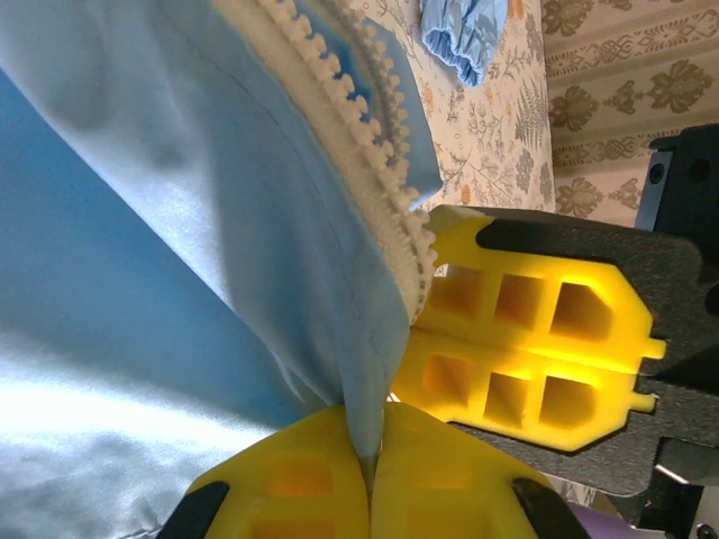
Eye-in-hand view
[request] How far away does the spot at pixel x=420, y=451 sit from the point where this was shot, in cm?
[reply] 7.2 centimeters
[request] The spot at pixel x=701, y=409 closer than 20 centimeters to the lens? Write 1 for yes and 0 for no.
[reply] 1
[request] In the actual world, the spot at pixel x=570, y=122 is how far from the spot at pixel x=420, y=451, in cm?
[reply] 73.6 centimeters
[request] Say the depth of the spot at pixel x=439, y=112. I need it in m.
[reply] 0.395 meters
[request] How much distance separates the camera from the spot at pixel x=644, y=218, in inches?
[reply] 4.7 inches
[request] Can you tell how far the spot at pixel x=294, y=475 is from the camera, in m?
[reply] 0.071 meters
